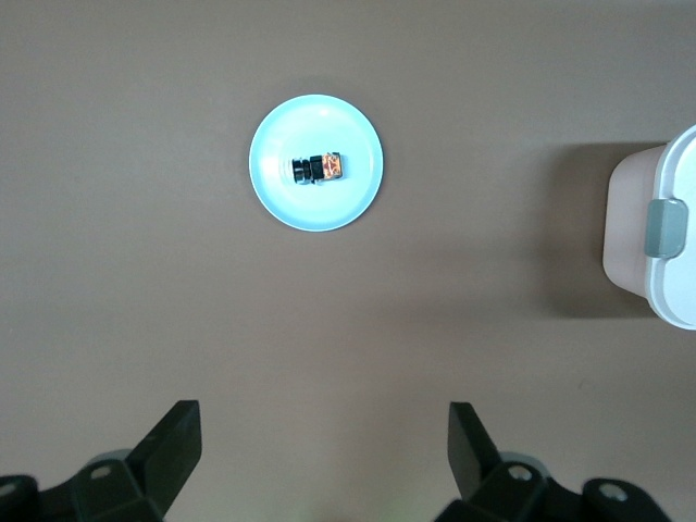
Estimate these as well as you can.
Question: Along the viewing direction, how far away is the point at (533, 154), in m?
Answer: 0.601 metres.

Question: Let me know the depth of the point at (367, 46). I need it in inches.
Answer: 22.8 inches.

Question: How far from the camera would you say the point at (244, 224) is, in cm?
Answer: 61.8 centimetres.

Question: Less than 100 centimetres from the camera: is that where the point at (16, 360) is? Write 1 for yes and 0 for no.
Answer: 1

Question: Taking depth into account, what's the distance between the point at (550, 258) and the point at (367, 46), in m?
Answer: 0.404 metres.

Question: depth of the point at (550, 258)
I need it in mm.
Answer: 626 millimetres.

